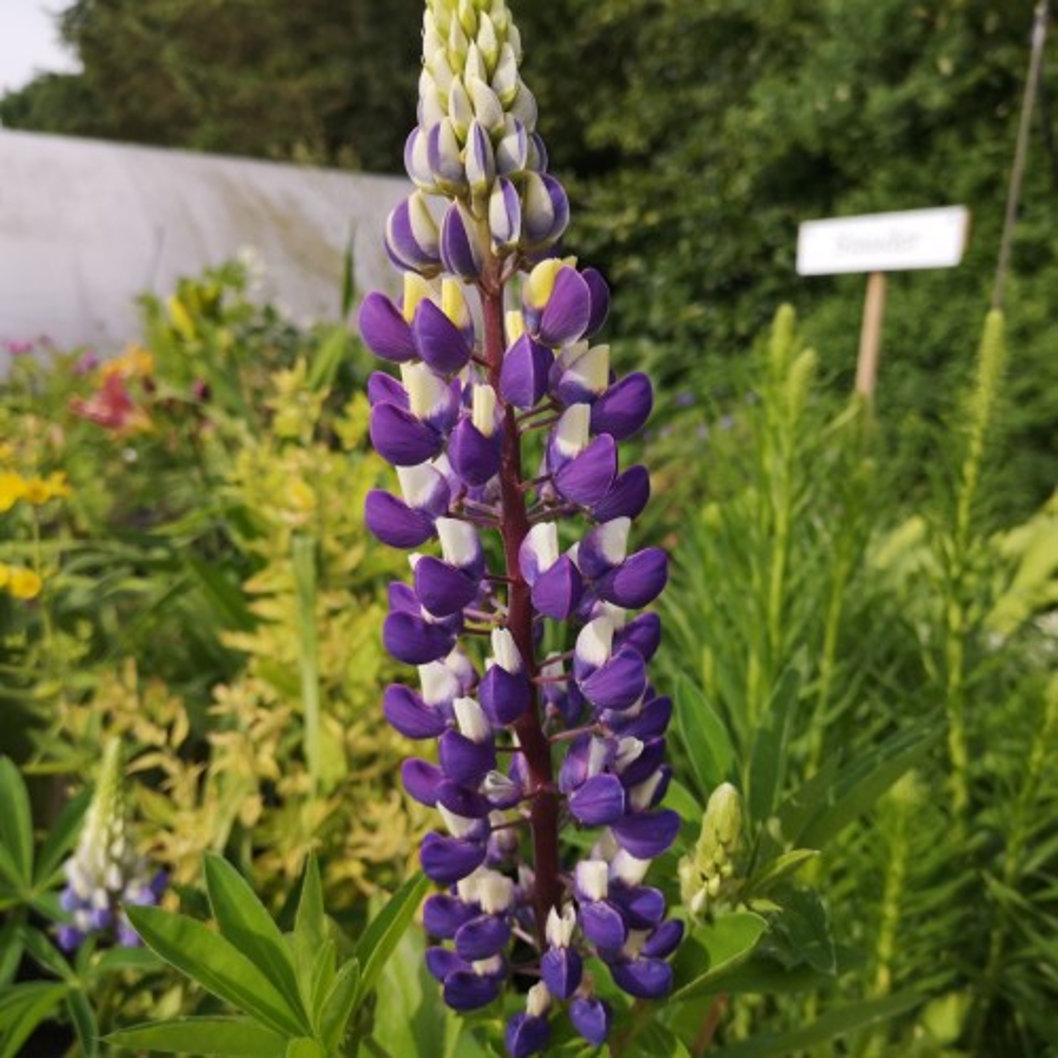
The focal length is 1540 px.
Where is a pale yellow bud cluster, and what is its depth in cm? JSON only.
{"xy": [714, 853], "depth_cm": 77.8}
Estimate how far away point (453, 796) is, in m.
0.786
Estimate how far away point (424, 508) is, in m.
0.791
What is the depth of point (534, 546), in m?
0.773
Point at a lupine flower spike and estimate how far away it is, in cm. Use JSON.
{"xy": [106, 868], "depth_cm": 104.0}
